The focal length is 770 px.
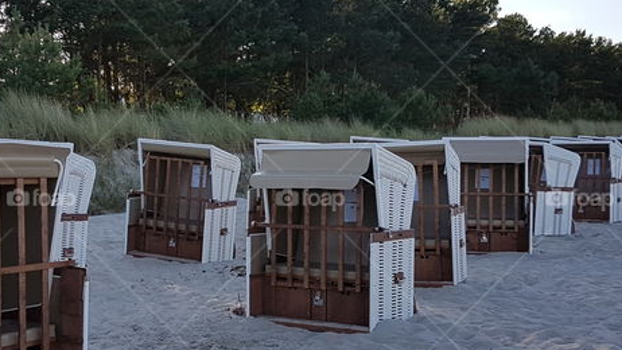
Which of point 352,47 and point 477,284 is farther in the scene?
point 352,47

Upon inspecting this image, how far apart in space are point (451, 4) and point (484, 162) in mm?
45926

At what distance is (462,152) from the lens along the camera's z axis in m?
13.6

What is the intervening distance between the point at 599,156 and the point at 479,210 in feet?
23.9

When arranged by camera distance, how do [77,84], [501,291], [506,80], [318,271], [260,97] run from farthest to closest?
[506,80], [260,97], [77,84], [501,291], [318,271]

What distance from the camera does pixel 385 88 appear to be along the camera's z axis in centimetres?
4581

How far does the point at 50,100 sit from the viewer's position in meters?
21.5

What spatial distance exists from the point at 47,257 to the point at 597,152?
56.5 feet

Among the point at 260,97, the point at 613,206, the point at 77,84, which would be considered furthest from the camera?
the point at 260,97

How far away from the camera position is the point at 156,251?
1247 cm

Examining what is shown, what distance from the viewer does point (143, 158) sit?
40.9ft

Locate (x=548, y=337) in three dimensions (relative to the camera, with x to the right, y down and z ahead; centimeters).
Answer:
(238, 162, 781)

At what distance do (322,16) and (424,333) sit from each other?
35.4 meters

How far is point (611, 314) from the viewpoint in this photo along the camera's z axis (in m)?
8.87

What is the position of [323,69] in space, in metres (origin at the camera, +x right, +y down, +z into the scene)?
(0.68, -5.82, 41.94)

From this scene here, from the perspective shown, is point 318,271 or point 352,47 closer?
point 318,271

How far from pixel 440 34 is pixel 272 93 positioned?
51.6 ft

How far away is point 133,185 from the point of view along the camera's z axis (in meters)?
18.8

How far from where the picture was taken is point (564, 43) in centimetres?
6610

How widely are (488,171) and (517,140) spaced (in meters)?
1.12

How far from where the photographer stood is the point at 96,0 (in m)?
30.1

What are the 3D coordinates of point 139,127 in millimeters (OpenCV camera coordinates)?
(-4682, -1309, 20668)

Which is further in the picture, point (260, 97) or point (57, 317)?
point (260, 97)
